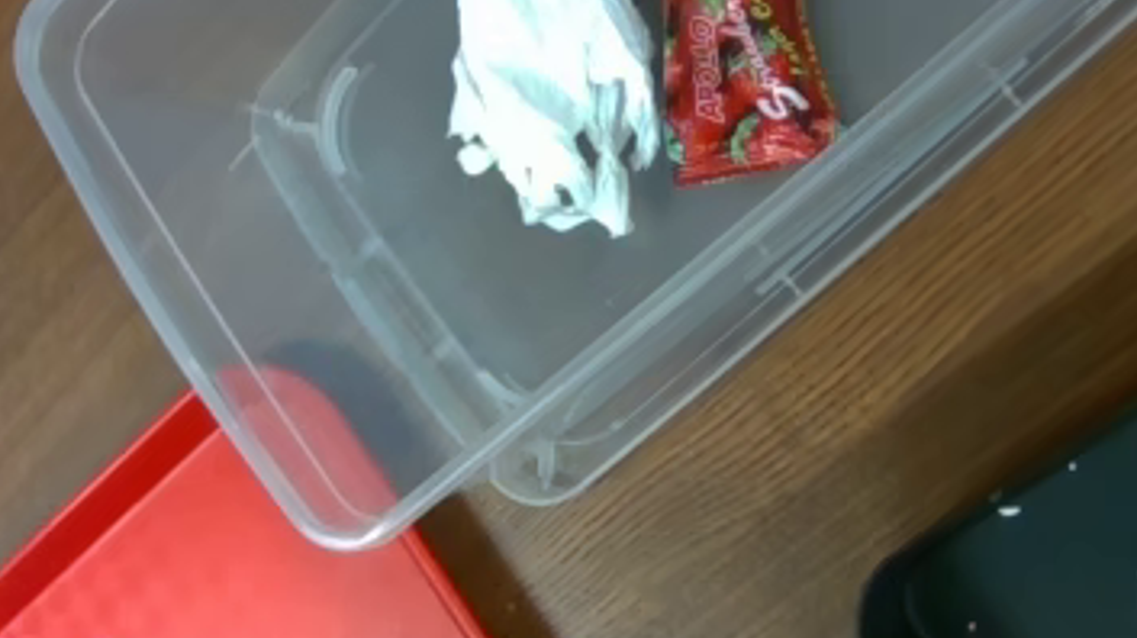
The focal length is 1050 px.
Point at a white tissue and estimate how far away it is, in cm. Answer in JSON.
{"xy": [552, 46], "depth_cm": 31.7}
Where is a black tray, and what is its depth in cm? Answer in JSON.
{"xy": [1009, 626], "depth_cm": 30.6}
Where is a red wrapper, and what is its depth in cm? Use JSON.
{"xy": [745, 85], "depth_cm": 30.2}
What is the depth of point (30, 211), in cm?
42.1
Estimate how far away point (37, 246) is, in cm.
42.0
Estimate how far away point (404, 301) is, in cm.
36.3
